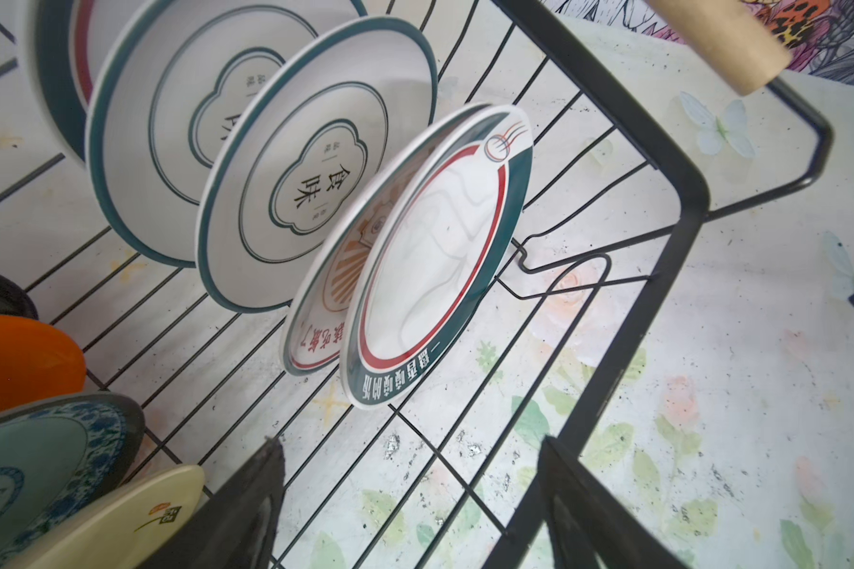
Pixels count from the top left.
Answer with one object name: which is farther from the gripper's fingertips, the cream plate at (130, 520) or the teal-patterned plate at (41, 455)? the teal-patterned plate
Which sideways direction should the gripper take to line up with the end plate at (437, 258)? right
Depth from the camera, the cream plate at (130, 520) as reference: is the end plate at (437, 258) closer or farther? farther
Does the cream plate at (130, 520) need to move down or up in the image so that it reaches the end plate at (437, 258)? up
